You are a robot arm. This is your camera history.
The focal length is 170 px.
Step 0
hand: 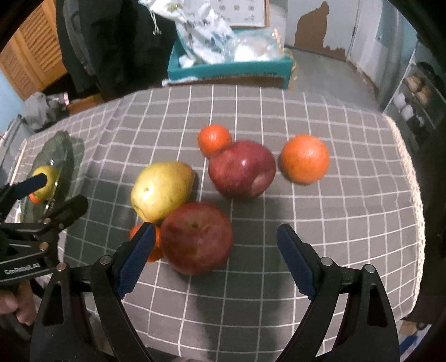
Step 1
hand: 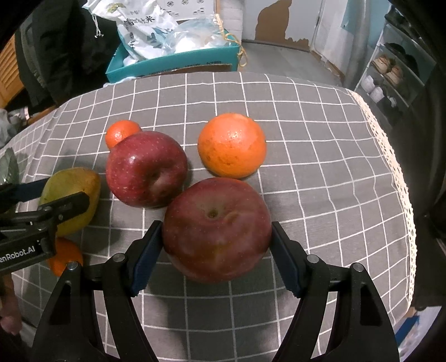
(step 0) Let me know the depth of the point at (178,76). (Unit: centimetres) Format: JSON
{"estimate_cm": 39.7}
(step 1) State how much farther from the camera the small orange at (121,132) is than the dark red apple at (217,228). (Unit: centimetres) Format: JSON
{"estimate_cm": 6.8}
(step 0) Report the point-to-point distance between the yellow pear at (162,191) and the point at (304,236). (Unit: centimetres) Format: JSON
{"estimate_cm": 17.3}
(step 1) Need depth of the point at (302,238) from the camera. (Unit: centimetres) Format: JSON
{"estimate_cm": 14.9}
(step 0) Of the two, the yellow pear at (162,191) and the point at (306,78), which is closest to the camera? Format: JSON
{"estimate": "yellow pear at (162,191)"}
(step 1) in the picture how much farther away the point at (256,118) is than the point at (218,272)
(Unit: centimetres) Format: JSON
{"estimate_cm": 12.8}
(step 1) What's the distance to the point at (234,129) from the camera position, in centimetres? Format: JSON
{"estimate_cm": 13.6}
